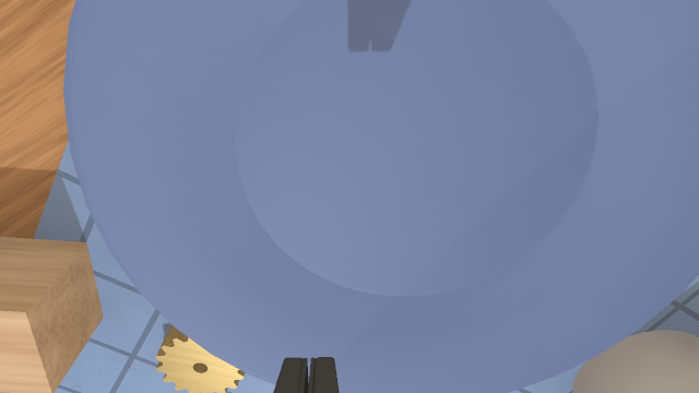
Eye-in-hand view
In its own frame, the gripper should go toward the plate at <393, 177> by 28 millimeters right and 18 millimeters up.
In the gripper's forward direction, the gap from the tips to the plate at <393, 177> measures 85 millimeters.
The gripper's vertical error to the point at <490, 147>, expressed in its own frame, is 31 millimeters up.
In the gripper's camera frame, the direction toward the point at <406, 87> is up.
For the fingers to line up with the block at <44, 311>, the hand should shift 106 millimeters left.
